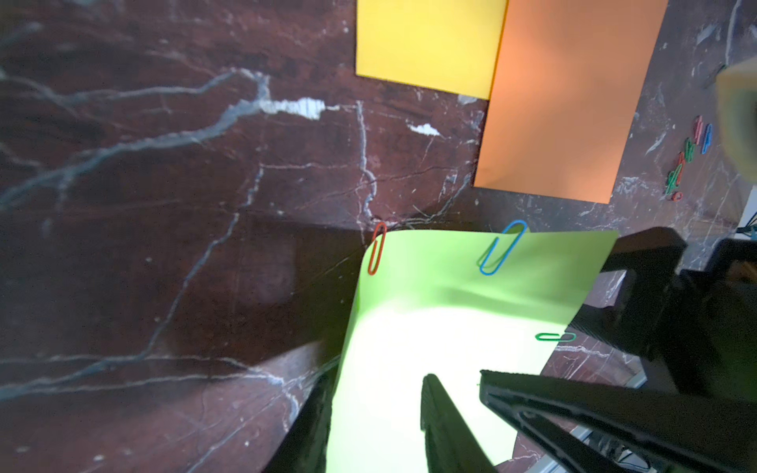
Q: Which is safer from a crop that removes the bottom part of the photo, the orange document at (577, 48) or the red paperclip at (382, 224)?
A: the orange document
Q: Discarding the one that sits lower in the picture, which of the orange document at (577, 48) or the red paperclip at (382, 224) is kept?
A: the orange document
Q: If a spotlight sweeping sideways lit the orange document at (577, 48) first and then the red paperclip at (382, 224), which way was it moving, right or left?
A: left
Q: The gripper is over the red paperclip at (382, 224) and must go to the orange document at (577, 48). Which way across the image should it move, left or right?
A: right
